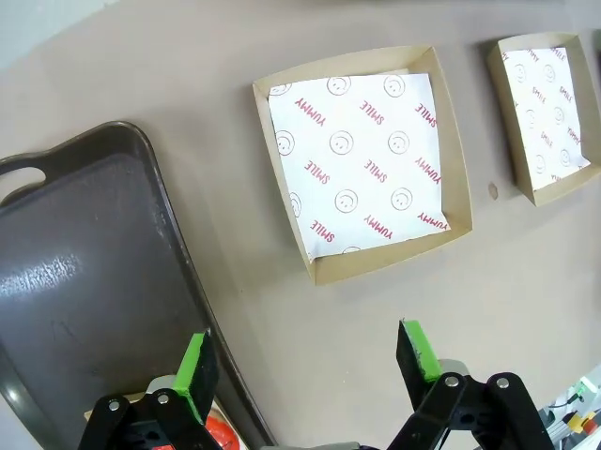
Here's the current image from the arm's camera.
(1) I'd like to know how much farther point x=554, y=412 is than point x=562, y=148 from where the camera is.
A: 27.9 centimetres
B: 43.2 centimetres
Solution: A
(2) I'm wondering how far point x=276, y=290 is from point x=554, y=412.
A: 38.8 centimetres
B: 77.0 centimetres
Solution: B
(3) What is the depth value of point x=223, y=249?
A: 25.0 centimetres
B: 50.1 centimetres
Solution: A
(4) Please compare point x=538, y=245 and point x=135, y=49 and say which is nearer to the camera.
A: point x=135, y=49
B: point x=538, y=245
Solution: A
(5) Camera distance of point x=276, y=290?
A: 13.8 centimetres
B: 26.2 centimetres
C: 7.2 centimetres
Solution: B
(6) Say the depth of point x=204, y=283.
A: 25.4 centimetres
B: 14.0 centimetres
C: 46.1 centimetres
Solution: A
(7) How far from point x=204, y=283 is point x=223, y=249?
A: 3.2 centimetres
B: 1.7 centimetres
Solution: A
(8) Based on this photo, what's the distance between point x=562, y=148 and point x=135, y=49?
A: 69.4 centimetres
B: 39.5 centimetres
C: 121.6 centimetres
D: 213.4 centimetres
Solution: B
